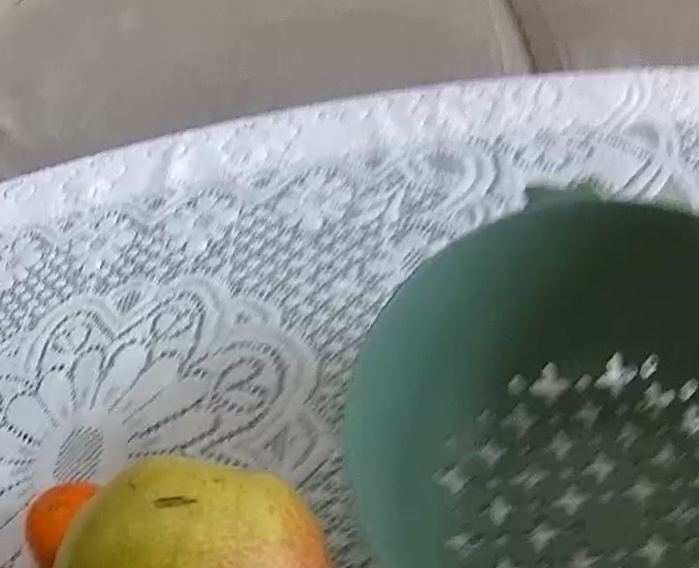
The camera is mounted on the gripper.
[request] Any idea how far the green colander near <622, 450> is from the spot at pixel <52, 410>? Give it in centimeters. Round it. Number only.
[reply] 30
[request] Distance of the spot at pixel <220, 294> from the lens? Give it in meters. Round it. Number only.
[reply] 0.41
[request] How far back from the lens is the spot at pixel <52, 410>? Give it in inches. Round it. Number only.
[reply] 15
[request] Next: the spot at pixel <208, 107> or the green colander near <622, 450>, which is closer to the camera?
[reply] green colander near <622, 450>
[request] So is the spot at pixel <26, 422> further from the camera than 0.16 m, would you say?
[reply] yes
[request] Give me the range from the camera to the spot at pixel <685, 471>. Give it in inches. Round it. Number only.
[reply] 11
